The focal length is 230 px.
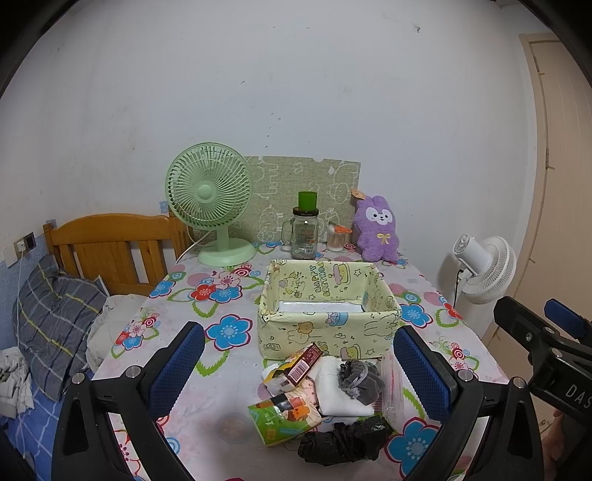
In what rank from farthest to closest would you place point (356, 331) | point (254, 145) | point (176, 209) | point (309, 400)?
point (254, 145) > point (176, 209) > point (356, 331) > point (309, 400)

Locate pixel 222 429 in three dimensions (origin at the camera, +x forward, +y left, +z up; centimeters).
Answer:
(20.9, 9.2, -20.8)

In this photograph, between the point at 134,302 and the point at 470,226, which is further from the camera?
the point at 470,226

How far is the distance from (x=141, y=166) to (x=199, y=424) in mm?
790

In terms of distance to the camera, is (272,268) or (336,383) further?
(272,268)

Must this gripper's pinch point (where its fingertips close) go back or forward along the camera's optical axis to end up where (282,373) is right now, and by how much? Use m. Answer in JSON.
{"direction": "forward", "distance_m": 0.099}

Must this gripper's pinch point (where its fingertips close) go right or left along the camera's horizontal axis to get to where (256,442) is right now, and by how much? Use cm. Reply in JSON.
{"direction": "left", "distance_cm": 4.9}

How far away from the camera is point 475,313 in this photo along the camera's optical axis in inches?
40.74

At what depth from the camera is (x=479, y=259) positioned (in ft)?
2.106

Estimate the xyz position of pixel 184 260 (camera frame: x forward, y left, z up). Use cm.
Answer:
(61.1, 33.6, -0.6)

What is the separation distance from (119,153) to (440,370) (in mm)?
972

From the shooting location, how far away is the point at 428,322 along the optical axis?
0.402 m

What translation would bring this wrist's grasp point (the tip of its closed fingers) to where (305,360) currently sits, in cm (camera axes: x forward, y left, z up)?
(12.5, -0.8, -8.8)

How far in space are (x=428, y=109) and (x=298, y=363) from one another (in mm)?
883

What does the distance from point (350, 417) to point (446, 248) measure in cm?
85.7

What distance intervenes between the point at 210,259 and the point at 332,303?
0.360 meters

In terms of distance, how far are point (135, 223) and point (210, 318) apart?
0.557m

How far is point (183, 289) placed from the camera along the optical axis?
479 mm

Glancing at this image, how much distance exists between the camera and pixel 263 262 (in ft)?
2.064

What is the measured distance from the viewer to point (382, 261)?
25.85 inches

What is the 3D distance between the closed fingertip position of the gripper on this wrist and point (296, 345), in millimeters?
191

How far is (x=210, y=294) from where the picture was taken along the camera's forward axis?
0.472 metres

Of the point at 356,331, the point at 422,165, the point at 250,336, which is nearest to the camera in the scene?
the point at 356,331

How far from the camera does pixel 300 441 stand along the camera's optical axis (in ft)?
0.605

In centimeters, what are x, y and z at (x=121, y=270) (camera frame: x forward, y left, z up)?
(74.2, 74.3, -4.9)

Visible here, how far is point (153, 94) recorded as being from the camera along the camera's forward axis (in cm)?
50.5

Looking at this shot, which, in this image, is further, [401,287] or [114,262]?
[114,262]
